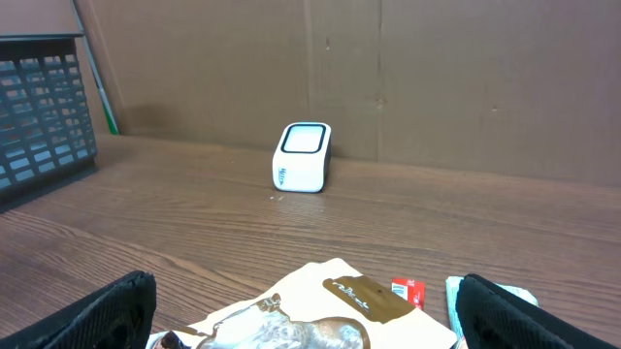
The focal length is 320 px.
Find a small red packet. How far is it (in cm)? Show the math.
Position in the image: (408, 289)
Endpoints: (394, 279), (423, 296)
Size in pixels = √((423 - 394)² + (296 - 279)²) = 34 px
True size ≈ 3.4 cm
Distance = focal length · true size / size in pixels = 320 · 3.4 / 34 = 32.0 cm
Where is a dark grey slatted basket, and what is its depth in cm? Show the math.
Position in the image: (49, 145)
Endpoints: (43, 35), (48, 180)
Size in pixels = √((48 - 43)² + (180 - 35)²) = 145 px
True size ≈ 26.2 cm
Distance = focal length · true size / size in pixels = 320 · 26.2 / 145 = 57.8 cm
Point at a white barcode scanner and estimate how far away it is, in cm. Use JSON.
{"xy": [301, 163], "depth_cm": 52.6}
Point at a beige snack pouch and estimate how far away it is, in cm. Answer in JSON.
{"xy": [326, 308], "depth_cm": 28.4}
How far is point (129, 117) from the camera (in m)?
0.965
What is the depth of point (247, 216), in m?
0.486
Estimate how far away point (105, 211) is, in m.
0.528
